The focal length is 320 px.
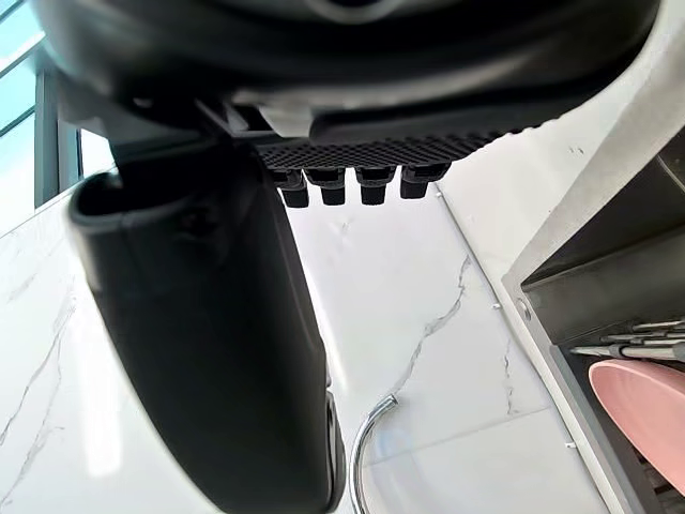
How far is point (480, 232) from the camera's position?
0.469 meters

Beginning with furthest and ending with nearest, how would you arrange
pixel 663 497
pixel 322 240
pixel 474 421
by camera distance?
pixel 322 240 > pixel 474 421 > pixel 663 497

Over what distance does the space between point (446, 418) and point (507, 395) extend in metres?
0.095

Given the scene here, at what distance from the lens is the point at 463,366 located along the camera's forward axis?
0.500 m

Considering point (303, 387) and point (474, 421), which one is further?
point (474, 421)

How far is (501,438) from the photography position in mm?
464

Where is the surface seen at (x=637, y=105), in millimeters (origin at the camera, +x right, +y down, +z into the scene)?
(115, -62, 127)

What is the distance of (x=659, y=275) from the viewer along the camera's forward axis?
0.319 m

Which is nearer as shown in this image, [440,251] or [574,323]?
[574,323]

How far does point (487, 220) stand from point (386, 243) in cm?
20.7

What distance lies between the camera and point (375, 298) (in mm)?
567

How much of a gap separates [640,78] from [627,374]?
8.49 inches

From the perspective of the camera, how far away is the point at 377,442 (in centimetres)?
50.6

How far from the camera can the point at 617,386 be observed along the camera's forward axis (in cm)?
27.4

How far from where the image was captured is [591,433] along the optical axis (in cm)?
34.3

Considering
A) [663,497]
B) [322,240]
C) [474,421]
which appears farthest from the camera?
[322,240]

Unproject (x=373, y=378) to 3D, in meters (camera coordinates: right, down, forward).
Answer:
(0.041, 0.192, 0.532)

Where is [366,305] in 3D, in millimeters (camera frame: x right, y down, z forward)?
(33, 77, 568)

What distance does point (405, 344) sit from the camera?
533 mm

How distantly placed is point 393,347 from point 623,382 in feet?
1.028

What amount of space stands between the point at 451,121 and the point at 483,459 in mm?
538

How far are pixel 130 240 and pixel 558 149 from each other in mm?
254

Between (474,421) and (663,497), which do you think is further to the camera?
(474,421)
